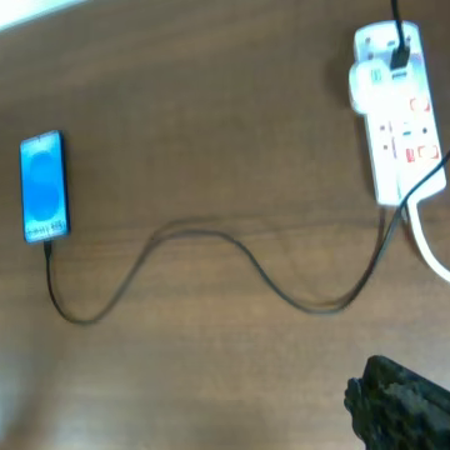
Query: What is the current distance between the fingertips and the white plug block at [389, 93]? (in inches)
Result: 16.9 in
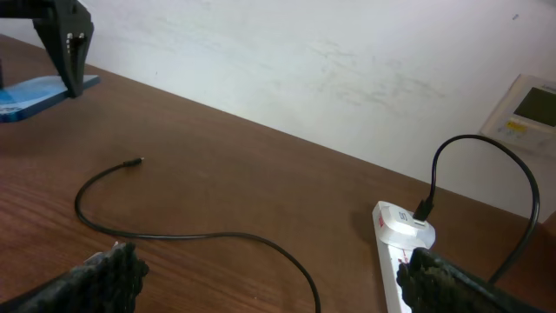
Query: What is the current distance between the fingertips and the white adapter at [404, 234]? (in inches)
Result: 11.9 in
